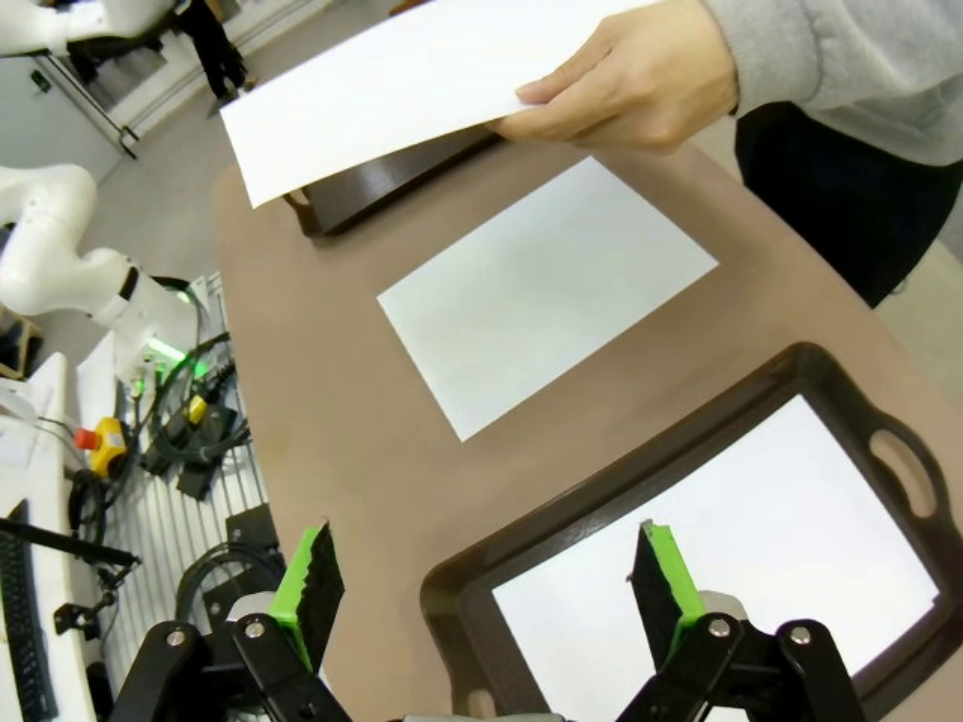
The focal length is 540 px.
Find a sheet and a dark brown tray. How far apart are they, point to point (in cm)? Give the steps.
Sheet: at (574, 263), depth ≈ 52.9 cm
Dark brown tray: at (473, 638), depth ≈ 39.7 cm
Gap in the image plane ≈ 33.4 cm
Depth gap = 52.9 − 39.7 = 13.2 cm
Distance = √(gap in the image plane² + depth gap²) = √(33.4² + 13.2²) = 35.9 cm
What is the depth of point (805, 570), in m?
0.340
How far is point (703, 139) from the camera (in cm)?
168.2
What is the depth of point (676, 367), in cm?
45.0
